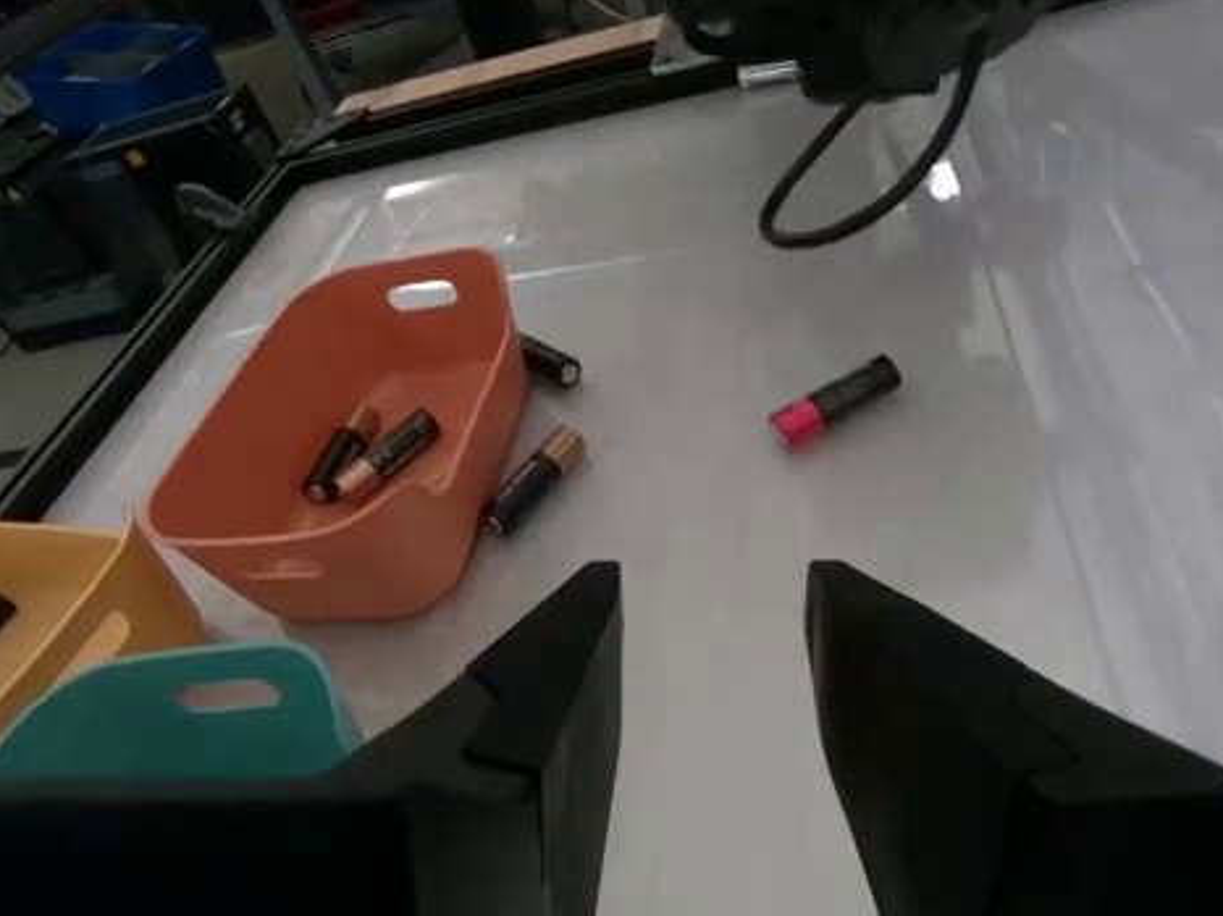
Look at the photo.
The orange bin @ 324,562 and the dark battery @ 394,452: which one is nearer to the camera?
The orange bin.
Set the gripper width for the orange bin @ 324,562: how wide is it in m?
0.162 meters.
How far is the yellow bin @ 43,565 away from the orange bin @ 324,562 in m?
0.166 meters.
